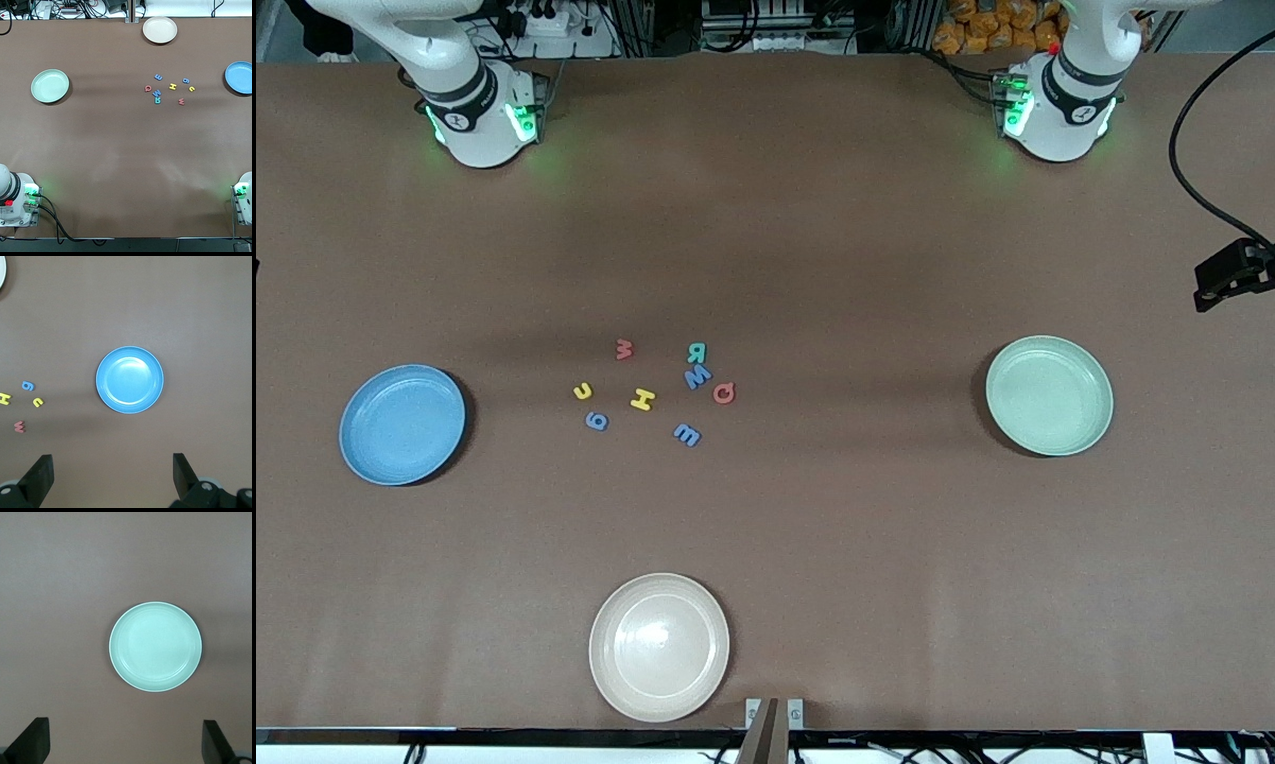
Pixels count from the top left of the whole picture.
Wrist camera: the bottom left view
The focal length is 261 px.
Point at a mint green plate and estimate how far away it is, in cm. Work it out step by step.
Location: (154, 647)
Edge pixels: (109, 647), (201, 647)
Apparent span = 201 - 109 = 92 px
Physical span ≈ 20.3 cm
Depth = focal length × physical span / apparent span = 261 × 20.3 / 92 = 57.6 cm
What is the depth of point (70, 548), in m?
0.55
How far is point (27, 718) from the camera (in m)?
0.62
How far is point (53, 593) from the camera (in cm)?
57.0
